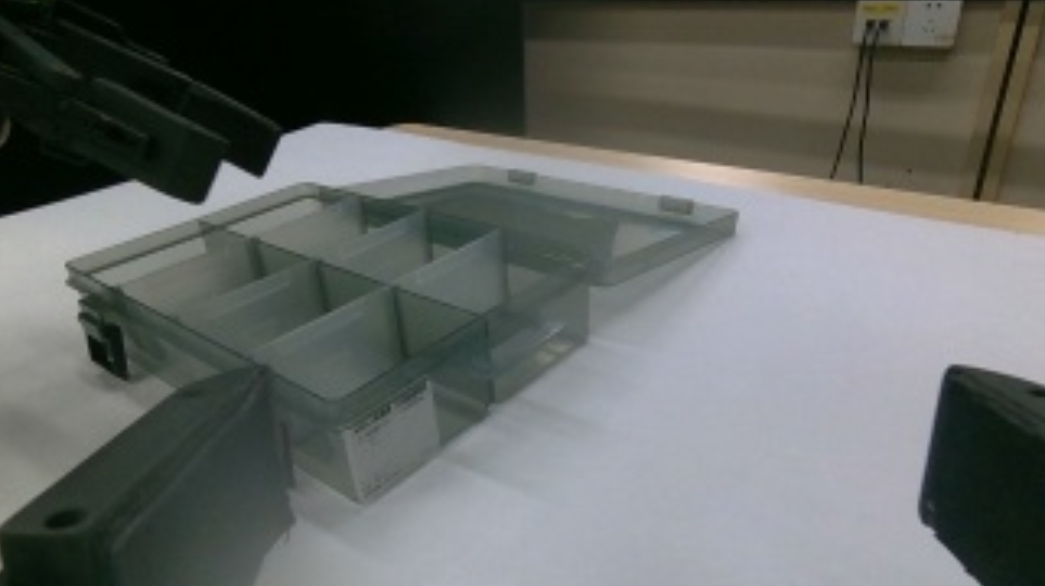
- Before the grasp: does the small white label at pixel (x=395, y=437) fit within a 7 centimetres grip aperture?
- yep
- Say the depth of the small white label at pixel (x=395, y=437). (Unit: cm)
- 22.3 centimetres
